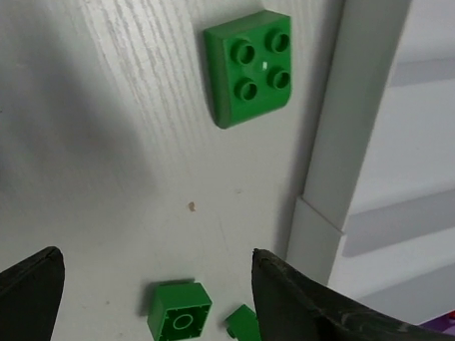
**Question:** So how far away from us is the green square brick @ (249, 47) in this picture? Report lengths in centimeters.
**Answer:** 15.8cm

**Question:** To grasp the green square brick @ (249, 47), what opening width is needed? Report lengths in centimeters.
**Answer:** 3.5cm

